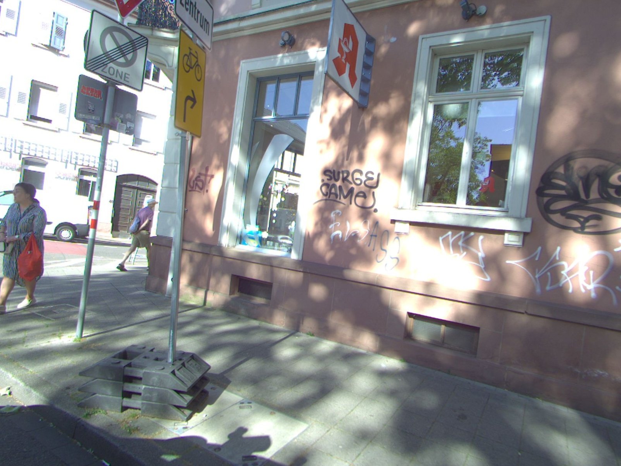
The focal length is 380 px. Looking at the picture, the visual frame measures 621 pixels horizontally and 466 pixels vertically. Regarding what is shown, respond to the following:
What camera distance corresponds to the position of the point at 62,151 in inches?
802

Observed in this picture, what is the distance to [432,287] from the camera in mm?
4117

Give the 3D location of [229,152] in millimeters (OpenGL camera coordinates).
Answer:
(-1240, 1187, -5977)

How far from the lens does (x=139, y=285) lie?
7.18m

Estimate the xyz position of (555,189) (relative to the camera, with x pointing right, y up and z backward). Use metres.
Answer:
(2.38, 0.41, -3.65)

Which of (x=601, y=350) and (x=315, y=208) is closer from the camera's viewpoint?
(x=601, y=350)

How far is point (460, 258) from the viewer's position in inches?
161

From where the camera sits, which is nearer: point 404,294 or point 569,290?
point 569,290

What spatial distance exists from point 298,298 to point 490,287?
2358 mm

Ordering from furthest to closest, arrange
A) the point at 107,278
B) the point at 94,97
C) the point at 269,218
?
1. the point at 269,218
2. the point at 107,278
3. the point at 94,97

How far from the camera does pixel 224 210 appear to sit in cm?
598

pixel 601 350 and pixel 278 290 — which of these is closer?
pixel 601 350

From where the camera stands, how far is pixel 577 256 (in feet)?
11.6

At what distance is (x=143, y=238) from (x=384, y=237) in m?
6.97

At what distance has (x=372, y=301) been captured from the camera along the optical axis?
14.8ft

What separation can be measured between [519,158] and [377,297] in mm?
2109

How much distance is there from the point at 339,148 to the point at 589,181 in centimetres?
273

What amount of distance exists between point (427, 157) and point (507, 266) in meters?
1.52

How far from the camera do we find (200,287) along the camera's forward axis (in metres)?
5.99

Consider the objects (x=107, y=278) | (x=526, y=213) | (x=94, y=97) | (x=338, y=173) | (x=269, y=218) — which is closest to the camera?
(x=526, y=213)

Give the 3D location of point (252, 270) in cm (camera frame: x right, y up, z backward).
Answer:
(-83, -52, -551)

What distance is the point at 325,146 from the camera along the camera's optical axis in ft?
16.6

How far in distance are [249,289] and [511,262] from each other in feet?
12.4
